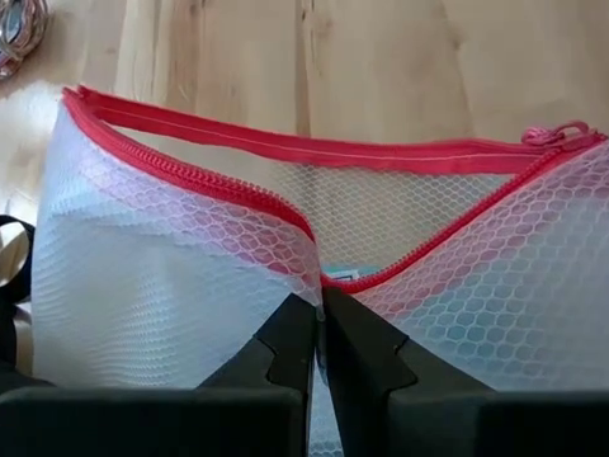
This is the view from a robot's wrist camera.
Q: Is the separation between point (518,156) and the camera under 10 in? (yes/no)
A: Yes
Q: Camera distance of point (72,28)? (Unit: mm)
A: Approximately 405 mm.
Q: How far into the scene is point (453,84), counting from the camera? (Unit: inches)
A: The camera is 9.2 in from point (453,84).
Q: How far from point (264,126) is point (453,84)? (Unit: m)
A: It's about 0.117 m.
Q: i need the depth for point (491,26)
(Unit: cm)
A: About 23.6 cm.
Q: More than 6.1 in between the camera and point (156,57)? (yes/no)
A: Yes
